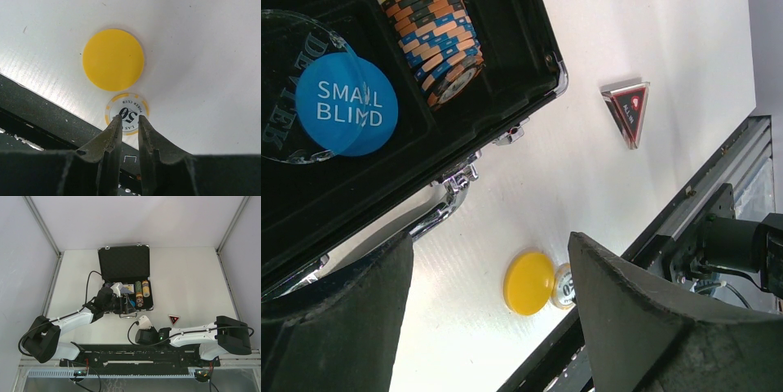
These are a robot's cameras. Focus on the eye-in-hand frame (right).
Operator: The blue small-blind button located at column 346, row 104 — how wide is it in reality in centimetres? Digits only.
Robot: 4.9
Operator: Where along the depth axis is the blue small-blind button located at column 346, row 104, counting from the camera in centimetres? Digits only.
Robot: 16.8
